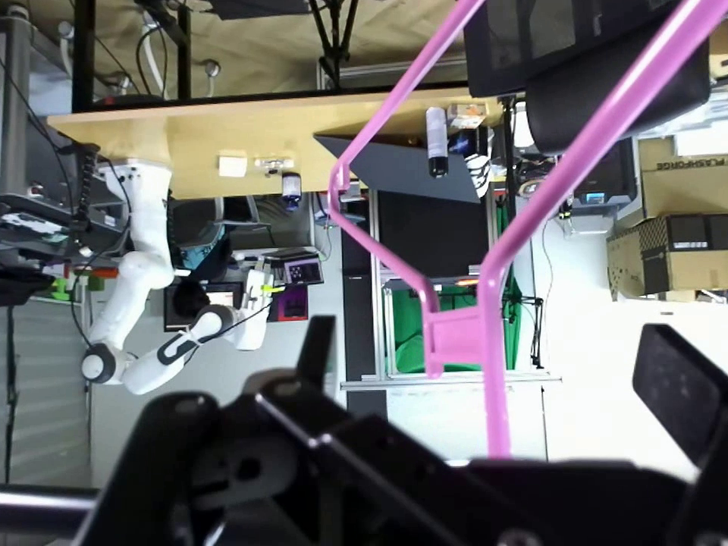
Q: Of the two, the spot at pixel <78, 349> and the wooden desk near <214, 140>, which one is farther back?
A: the spot at pixel <78, 349>
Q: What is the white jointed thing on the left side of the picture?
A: It is a robot arm.
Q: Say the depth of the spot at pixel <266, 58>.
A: ~2.75 meters
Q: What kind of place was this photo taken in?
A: It looks like a cluttered robotics lab or workshop.
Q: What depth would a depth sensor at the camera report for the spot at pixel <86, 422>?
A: ~4.55 meters
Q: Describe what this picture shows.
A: A cluttered workspace appears sideways or upside down, with a wooden tabletop holding a few small items, a white robot arm at the left, boxes at the right, and pink bars and dark gripper parts close to the camera.
